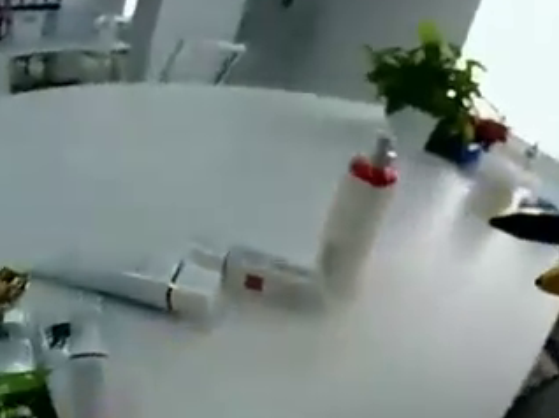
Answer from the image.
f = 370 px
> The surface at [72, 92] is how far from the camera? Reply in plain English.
The camera is separated from the surface at [72, 92] by 88.5 cm.
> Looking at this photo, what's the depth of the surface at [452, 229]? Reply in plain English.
The surface at [452, 229] appears at a camera distance of 59.9 cm.
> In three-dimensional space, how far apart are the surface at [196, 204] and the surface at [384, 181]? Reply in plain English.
Straight-line distance, the surface at [196, 204] to the surface at [384, 181]: 24.6 cm.
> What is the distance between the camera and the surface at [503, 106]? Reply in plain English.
By my estimate, the surface at [503, 106] is 198.9 cm from the camera.
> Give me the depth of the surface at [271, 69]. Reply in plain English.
The distance from the camera to the surface at [271, 69] is 325.2 cm.
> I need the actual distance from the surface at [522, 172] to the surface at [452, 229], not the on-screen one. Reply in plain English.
The vector from the surface at [522, 172] to the surface at [452, 229] has a length of 31.7 cm.
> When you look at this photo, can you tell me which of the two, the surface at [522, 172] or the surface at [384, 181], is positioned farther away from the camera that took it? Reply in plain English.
Of the surface at [522, 172] and the surface at [384, 181], the one sitting further away is the surface at [522, 172].
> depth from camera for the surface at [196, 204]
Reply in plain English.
The scene depth at the surface at [196, 204] is 46.5 cm.
